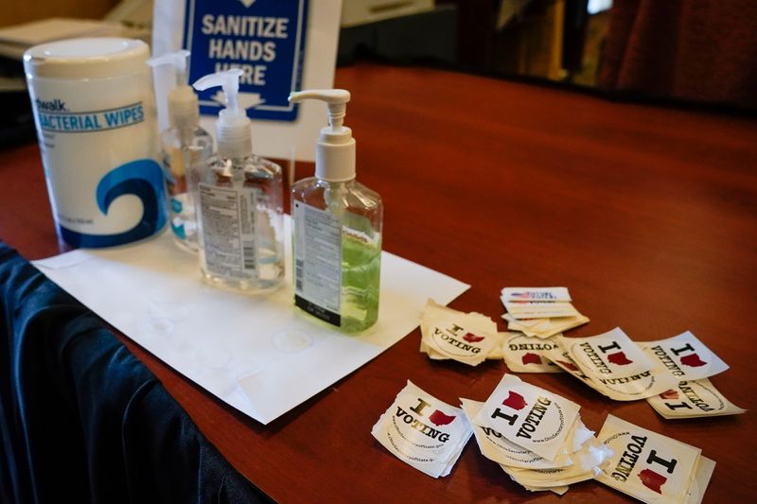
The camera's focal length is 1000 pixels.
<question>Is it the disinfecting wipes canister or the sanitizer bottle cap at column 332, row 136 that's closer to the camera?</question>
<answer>the sanitizer bottle cap</answer>
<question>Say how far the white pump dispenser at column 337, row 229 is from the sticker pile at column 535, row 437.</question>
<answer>about 0.210 m</answer>
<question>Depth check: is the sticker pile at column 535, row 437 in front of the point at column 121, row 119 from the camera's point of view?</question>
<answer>yes</answer>
